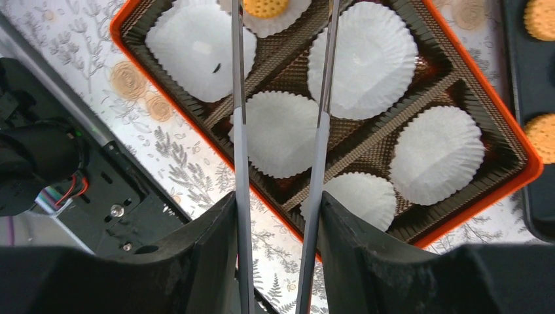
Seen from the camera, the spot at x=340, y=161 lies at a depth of 25.1 centimetres.
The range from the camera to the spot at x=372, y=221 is 30.4 centimetres.
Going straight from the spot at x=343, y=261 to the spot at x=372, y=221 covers 24.2 centimetres.
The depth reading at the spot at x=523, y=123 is 27.2 centimetres.
